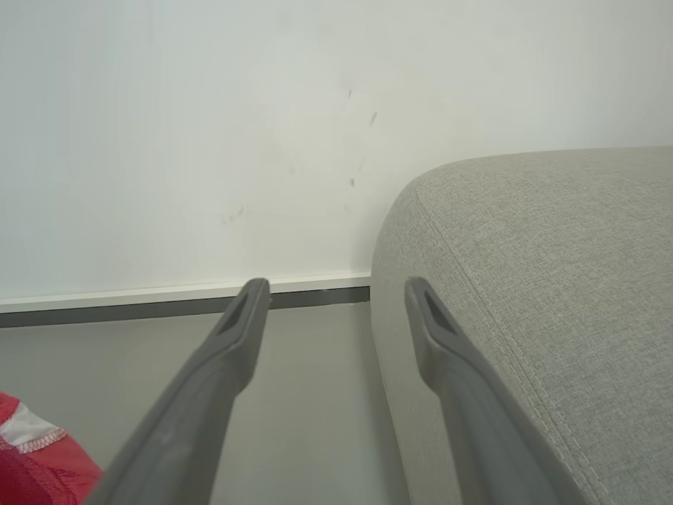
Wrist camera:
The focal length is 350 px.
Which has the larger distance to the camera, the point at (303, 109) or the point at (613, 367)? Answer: The point at (303, 109).
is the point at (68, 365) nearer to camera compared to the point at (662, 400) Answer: No.
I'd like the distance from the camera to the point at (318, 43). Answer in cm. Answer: 42.8 centimeters.
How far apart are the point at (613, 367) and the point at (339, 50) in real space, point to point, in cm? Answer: 43.2 centimeters.
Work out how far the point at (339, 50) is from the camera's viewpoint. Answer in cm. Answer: 43.2 centimeters.
